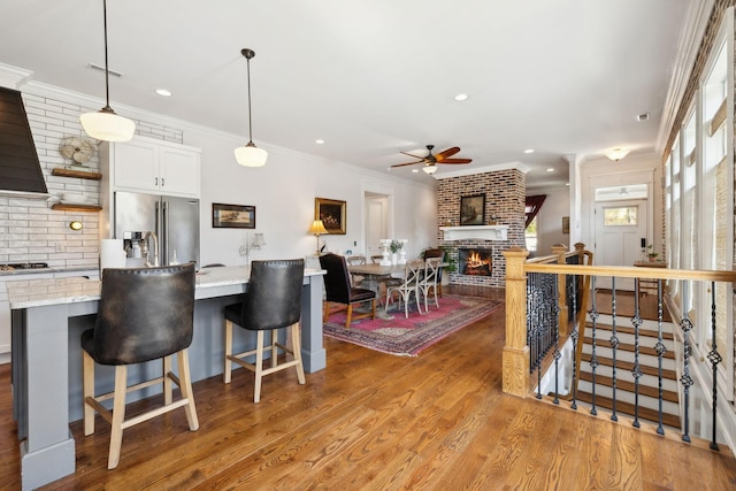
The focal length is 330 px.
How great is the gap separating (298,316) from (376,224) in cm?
606

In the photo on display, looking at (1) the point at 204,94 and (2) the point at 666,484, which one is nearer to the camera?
(2) the point at 666,484

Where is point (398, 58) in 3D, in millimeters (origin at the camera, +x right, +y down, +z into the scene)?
(271, -1669, 2924)

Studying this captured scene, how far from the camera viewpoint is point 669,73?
323cm

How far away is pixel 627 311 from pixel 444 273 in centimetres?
400

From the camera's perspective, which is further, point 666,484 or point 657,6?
point 657,6

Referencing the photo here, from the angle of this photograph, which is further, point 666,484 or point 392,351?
point 392,351

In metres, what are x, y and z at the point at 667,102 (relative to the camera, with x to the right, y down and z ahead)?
(3.52, -1.67, 3.86)

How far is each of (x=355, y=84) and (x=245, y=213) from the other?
109 inches

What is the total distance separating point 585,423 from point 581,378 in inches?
106

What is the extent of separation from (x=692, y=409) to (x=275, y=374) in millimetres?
3698

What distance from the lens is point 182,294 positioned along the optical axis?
1.81 meters

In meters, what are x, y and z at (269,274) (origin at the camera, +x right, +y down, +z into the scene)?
(-0.69, 0.20, 2.30)

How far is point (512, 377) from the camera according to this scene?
7.91 ft

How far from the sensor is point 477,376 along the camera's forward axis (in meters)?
2.72

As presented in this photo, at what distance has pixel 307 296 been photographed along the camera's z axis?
2773 mm

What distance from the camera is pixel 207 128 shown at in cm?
470

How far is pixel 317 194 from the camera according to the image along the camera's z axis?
6.36m

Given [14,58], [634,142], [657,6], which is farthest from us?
[634,142]

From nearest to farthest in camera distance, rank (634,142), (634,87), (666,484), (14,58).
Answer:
(666,484) < (14,58) < (634,87) < (634,142)

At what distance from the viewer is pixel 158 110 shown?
409 cm

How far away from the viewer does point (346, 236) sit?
6.91 meters

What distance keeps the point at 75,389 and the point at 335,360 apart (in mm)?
1841
